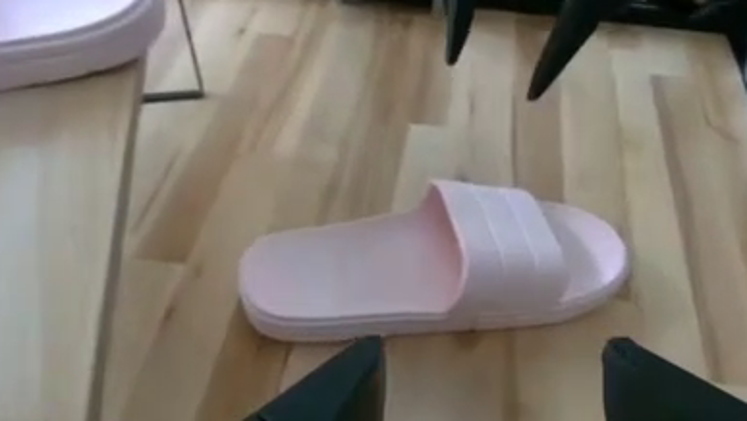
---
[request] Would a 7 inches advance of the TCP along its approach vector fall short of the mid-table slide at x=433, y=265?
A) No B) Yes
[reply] B)
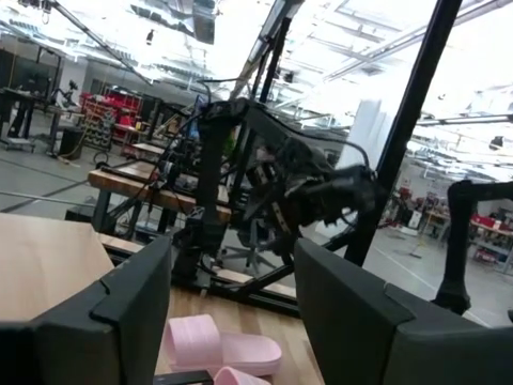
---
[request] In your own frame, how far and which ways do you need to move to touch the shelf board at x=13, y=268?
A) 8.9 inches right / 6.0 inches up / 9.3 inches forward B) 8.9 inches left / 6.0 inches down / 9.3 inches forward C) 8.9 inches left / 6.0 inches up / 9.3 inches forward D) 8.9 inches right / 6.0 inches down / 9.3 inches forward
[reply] B)
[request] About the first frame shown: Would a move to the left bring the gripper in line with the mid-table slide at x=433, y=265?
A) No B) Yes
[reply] B)
